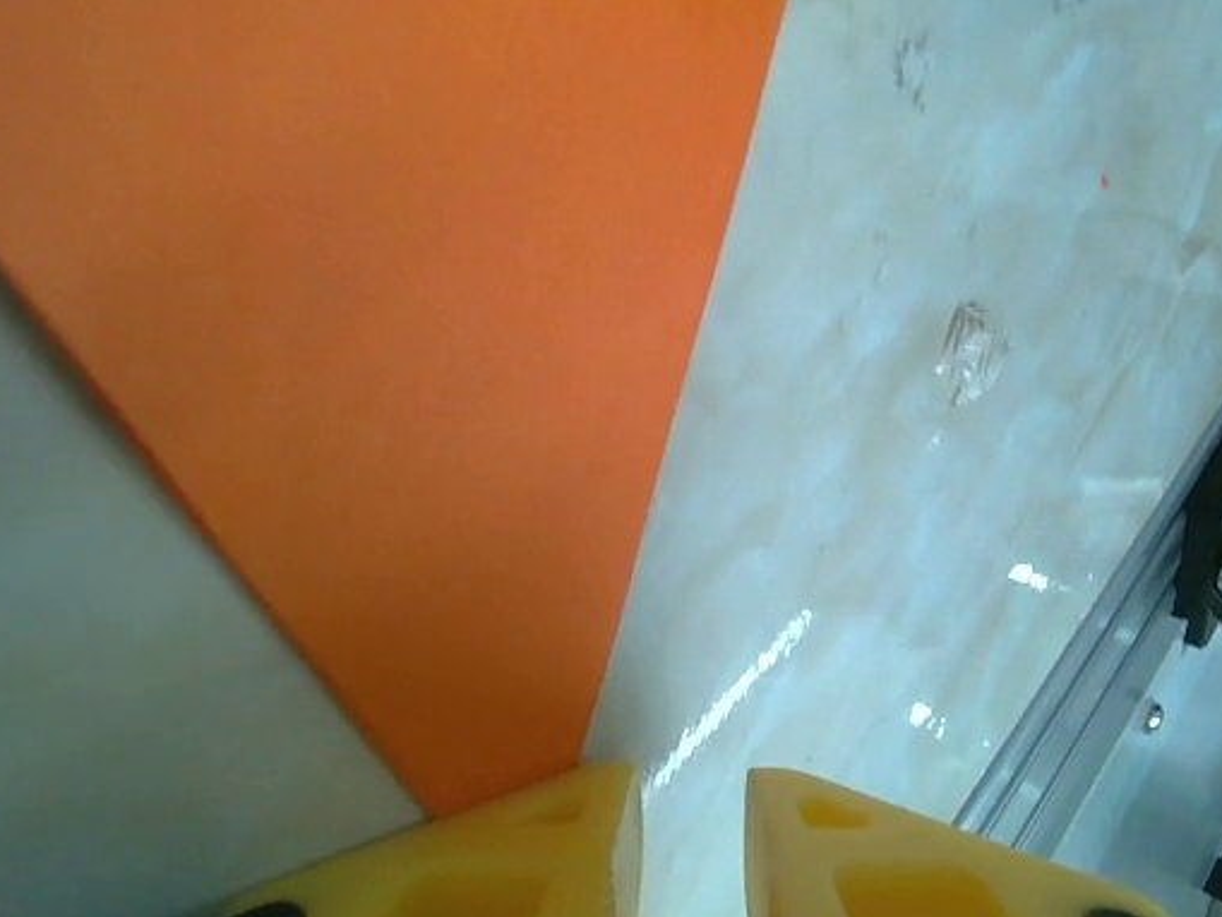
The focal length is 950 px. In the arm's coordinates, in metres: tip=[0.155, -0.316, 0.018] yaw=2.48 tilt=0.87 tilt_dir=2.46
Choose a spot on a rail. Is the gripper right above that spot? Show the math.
Rail: pixel (1081, 694)
Where the gripper would land: (639, 775)
Offset right in the image ~ 0.154 m
Offset up in the image ~ -0.085 m (as if seen from straight overhead; perspective puts the point's pixel above the landing spot)
Image right, in the arm's axes = (cos(yaw), sin(yaw)) = (cos(2.48), sin(2.48)) = (-0.789, 0.614)
Image up, in the arm's axes = (-sin(yaw), cos(yaw)) = (-0.614, -0.789)
Move = offset right * image right + offset up * image up = 0.154 * (-0.789, 0.614) + (-0.085) * (-0.614, -0.789) = (-0.069, 0.162) m
Target = tip + move = (0.155, -0.316) + (-0.069, 0.162) = (0.086, -0.154) m
Length of the move = sqrt((-0.069)**2 + 0.162**2) = 0.176 m
Lined up (within 0.02 m)? 0.176 >= 0.02, so no
